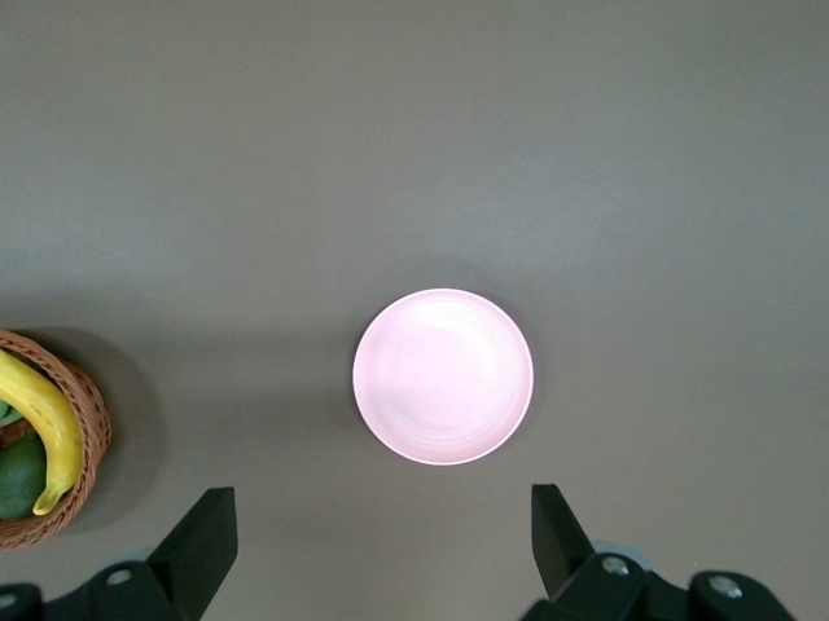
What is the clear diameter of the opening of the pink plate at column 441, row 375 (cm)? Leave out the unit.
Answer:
18.0
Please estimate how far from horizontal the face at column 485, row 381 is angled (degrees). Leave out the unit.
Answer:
3
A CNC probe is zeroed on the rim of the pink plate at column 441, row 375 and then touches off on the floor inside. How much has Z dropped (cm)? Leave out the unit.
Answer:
1.6
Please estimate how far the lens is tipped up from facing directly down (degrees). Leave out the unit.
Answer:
5
